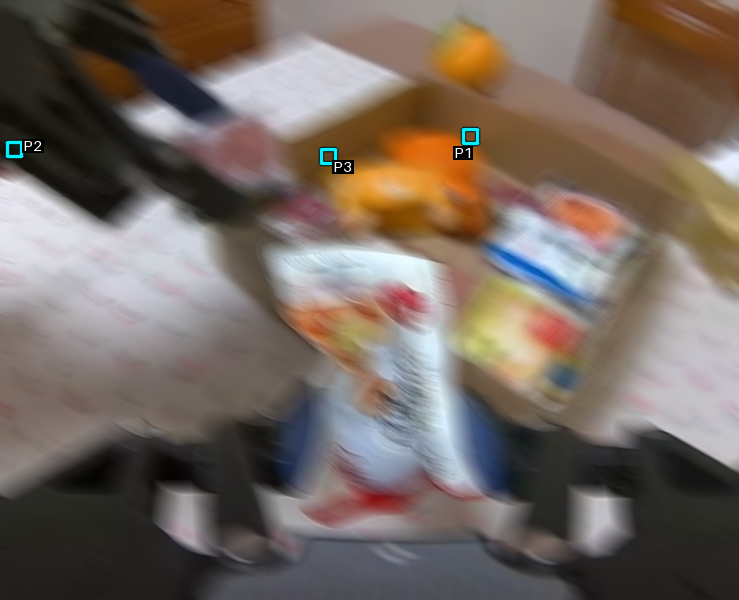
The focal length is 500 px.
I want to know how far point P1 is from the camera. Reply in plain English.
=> Its depth is about 17.5 inches.
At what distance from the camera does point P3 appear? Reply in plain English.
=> Point P3 sits about 15.3 inches away.
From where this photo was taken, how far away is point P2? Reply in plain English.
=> It's roughly 4.0 inches from the lens.
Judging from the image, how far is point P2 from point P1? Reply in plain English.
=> Looks like 15.9 inches.
